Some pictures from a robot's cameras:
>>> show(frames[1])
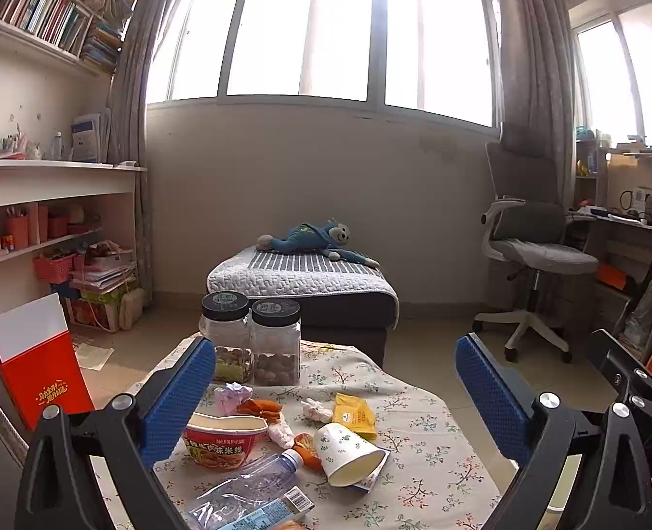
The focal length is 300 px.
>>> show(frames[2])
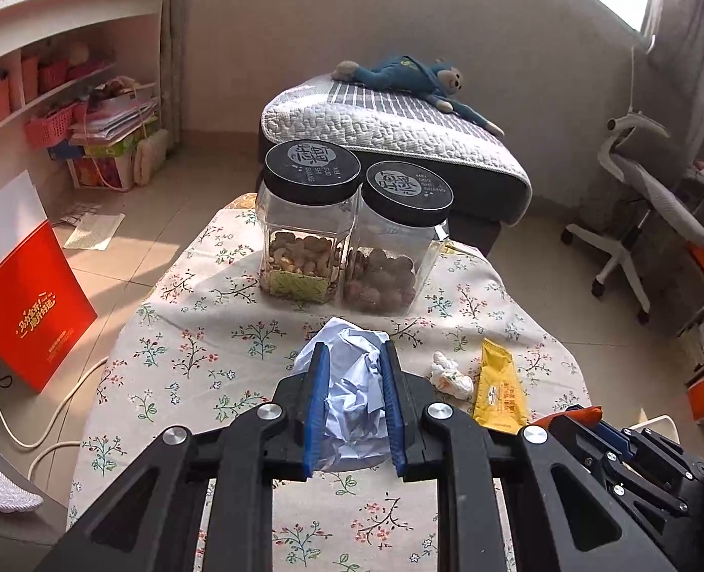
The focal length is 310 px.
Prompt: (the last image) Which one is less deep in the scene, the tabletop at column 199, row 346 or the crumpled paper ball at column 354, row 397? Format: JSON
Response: {"answer": "crumpled paper ball"}

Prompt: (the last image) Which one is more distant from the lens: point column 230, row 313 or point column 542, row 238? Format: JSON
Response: {"answer": "point column 542, row 238"}

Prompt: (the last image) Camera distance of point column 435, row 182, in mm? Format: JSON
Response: {"answer_mm": 311}

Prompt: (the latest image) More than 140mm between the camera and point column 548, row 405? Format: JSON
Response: {"answer": true}

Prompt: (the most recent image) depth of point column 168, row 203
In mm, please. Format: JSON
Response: {"answer_mm": 865}

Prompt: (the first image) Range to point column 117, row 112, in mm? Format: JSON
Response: {"answer_mm": 1051}

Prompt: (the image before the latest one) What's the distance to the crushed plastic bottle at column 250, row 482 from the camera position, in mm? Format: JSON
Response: {"answer_mm": 283}

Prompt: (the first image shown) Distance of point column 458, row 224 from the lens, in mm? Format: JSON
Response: {"answer_mm": 1473}

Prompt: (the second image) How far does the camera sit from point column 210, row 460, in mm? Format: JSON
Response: {"answer_mm": 66}

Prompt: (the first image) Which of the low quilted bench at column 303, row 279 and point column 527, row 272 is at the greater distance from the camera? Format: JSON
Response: {"answer": "point column 527, row 272"}

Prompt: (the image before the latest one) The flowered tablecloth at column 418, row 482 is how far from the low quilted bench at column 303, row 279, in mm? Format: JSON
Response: {"answer_mm": 629}

